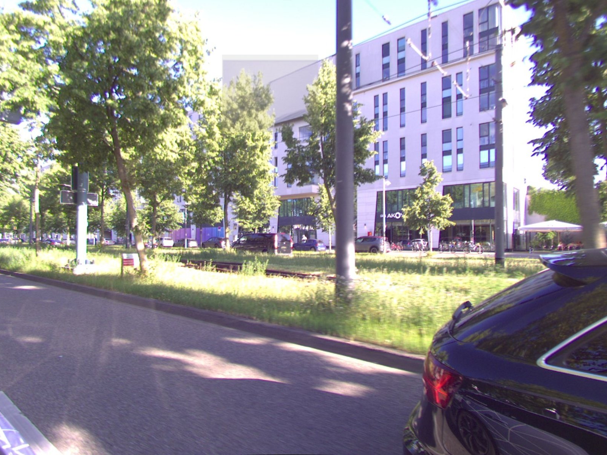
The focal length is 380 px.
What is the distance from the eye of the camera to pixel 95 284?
32.5 feet

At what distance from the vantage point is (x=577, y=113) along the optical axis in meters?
4.31

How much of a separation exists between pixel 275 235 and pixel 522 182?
107ft

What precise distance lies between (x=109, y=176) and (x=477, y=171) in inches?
1462

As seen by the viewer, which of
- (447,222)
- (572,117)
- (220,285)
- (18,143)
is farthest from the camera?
(447,222)

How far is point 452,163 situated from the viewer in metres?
40.7

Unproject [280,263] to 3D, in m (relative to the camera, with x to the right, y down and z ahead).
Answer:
(-1.15, 1.75, 18.75)

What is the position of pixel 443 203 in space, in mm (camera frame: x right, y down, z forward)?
(9884, -1663, 27185)

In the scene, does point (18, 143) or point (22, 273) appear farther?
point (18, 143)

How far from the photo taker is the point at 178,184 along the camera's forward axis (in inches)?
1247

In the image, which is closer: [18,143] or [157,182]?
[18,143]

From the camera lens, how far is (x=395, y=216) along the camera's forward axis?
146 ft

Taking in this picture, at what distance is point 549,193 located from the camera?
149ft

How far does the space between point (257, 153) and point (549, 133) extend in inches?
597

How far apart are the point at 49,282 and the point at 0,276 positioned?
5126mm

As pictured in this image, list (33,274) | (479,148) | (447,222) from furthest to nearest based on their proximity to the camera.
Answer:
(479,148) > (447,222) > (33,274)

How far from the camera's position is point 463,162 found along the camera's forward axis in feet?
131

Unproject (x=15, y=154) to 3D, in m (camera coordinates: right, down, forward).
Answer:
(-18.39, -4.53, 23.48)

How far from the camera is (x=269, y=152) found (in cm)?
2502

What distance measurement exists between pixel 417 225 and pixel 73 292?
2370cm

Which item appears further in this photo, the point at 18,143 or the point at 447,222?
the point at 447,222

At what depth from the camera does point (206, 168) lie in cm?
2749

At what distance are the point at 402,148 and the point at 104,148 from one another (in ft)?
126
